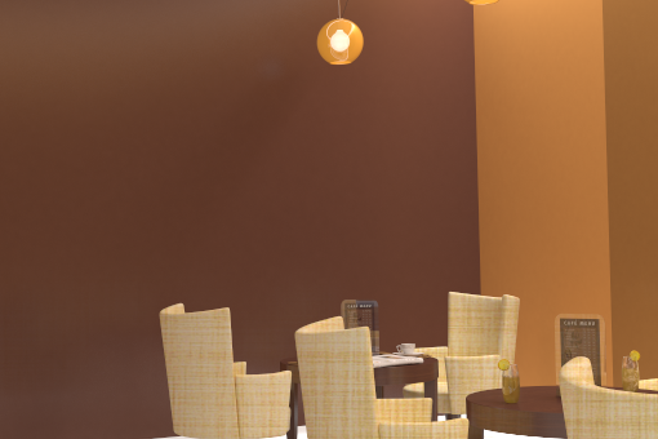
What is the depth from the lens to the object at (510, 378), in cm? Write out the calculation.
Opposite edges: (505, 358), (512, 403)
Actual size across the line of sight ≈ 18.0 cm
Size in pixels = √((512 - 505)² + (403 - 358)²) = 46 px
Focal length ≈ 1140 px
Distance = focal length · actual size / size in pixels = 1140 · 18.0 / 46 = 446.1 cm
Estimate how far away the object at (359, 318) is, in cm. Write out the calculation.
Opposite edges: (371, 300), (374, 354)
Actual size across the line of sight ≈ 30.3 cm
Size in pixels = √((374 - 371)² + (354 - 300)²) = 54 px
Distance = focal length · actual size / size in pixels = 1140 · 30.3 / 54 = 639.7 cm
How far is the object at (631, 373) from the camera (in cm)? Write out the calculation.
Opposite edges: (632, 350), (632, 392)
Actual size across the line of sight ≈ 17.1 cm
Size in pixels = 392 - 350 = 42 px
Distance = focal length · actual size / size in pixels = 1140 · 17.1 / 42 = 464.1 cm
